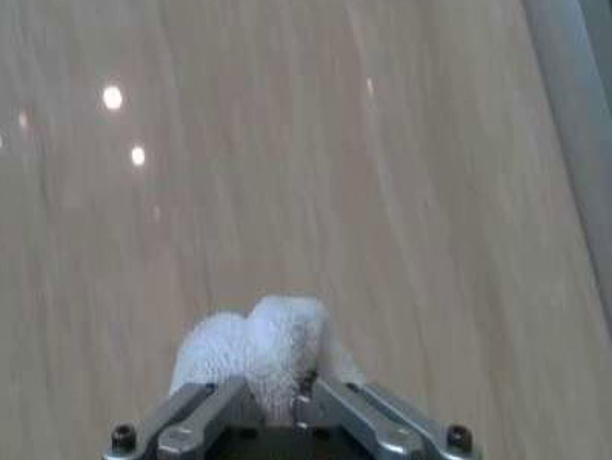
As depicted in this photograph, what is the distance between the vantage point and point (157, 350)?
291mm

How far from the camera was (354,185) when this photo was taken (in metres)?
0.330

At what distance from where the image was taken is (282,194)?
1.045ft

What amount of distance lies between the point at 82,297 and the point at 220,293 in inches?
3.23

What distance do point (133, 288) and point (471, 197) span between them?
0.731 ft

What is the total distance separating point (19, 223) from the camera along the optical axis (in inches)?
11.02

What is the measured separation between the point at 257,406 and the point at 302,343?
2.7 centimetres

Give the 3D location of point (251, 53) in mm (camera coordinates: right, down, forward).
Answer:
(-36, -87, 325)

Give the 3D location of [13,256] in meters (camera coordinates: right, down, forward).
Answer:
(-0.172, 0.012, 0.278)

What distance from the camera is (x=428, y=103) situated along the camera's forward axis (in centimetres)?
34.8

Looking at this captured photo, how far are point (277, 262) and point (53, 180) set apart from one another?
0.142 meters

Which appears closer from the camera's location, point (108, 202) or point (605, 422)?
point (108, 202)

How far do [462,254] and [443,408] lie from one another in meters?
0.074

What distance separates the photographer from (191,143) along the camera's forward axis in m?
0.309

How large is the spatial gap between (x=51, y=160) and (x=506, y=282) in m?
0.295

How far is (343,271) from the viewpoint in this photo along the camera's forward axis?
1.058 feet

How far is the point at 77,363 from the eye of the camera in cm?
27.9

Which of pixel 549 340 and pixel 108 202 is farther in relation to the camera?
pixel 549 340

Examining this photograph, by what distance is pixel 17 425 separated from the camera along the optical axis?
0.882ft

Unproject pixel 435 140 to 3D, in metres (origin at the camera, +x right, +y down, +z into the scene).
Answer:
(0.086, -0.045, 0.346)
